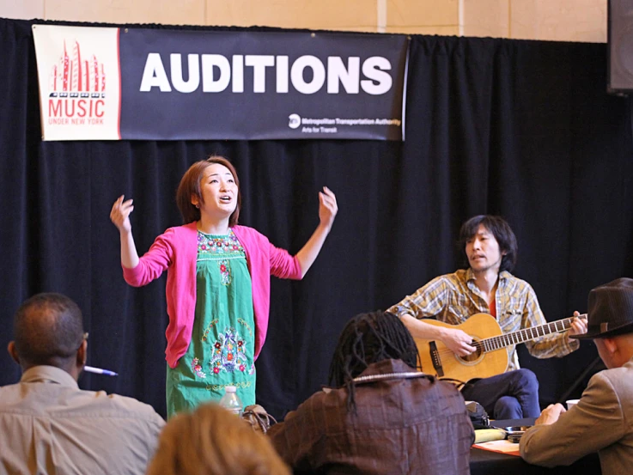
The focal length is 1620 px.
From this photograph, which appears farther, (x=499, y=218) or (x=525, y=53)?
(x=525, y=53)

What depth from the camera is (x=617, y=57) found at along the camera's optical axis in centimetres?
903

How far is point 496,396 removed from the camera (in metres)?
7.28

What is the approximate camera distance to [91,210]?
9.26 metres

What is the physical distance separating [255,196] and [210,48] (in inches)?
37.6

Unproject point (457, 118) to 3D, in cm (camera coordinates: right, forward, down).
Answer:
(87, 1002, -73)

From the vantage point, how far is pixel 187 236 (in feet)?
20.7

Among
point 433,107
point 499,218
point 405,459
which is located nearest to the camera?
point 405,459

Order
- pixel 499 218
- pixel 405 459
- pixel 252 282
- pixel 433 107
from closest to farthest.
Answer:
pixel 405 459 < pixel 252 282 < pixel 499 218 < pixel 433 107

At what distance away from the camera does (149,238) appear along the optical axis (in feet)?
30.6

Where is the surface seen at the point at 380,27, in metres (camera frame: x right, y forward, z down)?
(0.40, 10.31, -1.33)

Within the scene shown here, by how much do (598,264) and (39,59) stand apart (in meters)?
3.74

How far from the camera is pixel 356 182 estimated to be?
32.4 feet

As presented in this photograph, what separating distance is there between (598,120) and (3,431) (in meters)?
7.35

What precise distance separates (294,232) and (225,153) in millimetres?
672

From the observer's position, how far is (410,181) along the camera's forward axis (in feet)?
32.4

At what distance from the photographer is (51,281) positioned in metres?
8.98

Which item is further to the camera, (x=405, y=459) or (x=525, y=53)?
(x=525, y=53)

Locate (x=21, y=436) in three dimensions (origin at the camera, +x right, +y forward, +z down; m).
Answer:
(-0.59, 3.27, 0.40)

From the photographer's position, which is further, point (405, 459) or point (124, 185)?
point (124, 185)

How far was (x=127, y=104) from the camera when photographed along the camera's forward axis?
360 inches

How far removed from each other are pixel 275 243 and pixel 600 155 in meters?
2.16

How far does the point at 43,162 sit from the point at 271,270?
2.64m
